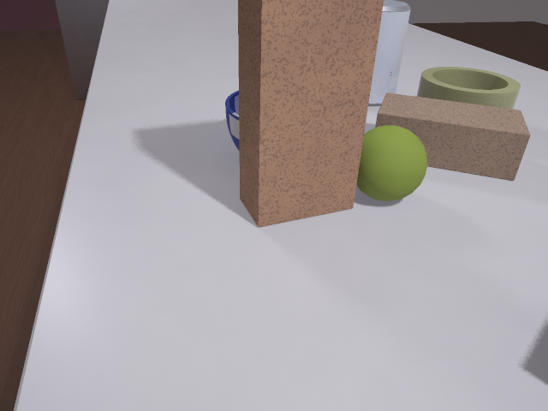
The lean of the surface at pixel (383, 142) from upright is 54 deg.
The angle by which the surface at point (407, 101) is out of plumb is 90 deg.
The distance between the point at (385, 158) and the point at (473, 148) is 4.5 in.
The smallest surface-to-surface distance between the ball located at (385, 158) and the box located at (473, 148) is 1.6 in.
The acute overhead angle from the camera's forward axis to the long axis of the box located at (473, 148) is 72 deg.
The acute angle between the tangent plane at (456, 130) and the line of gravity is 0 deg.
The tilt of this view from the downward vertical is 58 deg.
